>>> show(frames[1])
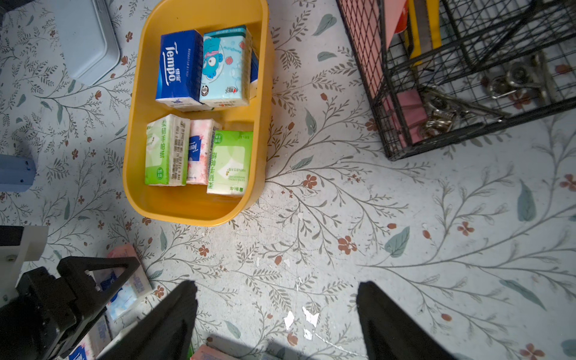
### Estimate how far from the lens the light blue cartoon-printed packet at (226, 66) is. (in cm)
around 21.6cm

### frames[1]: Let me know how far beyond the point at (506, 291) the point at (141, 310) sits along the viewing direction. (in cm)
around 10.3cm

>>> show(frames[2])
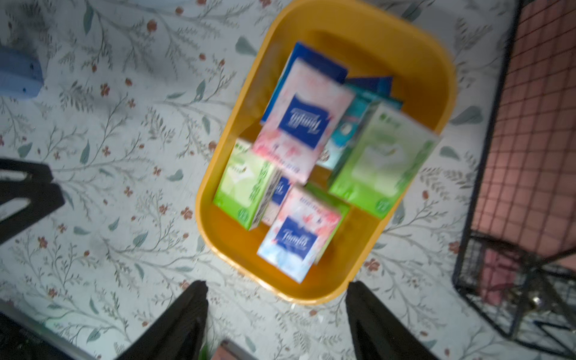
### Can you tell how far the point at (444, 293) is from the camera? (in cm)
around 23.3cm

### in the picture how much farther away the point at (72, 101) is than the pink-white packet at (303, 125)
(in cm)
around 13.6cm

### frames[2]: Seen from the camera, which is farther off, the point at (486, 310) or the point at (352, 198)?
the point at (486, 310)

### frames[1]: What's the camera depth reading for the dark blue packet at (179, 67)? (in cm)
around 23.1cm

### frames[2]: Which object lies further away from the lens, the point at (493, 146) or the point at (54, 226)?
the point at (54, 226)

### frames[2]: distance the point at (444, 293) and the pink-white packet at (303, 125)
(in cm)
around 24.8cm

